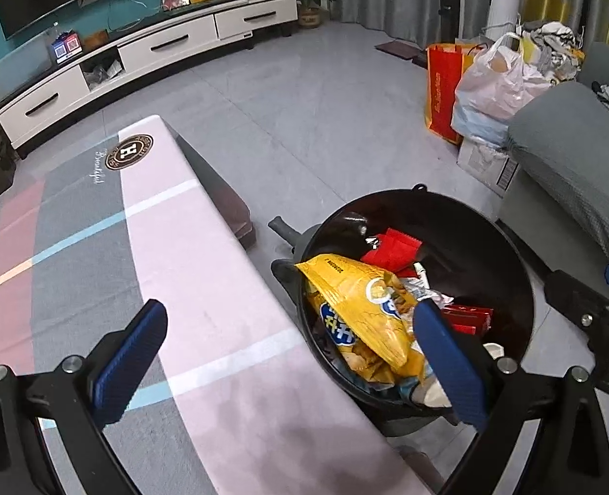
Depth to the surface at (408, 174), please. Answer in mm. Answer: 923 millimeters
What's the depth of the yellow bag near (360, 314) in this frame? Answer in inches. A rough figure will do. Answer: 8 inches
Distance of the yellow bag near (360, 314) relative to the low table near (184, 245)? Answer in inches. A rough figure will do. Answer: 7 inches
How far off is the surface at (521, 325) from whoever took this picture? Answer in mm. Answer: 222 millimeters
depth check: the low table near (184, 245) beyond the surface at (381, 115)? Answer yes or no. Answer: no
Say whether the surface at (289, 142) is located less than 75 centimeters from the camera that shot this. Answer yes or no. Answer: no
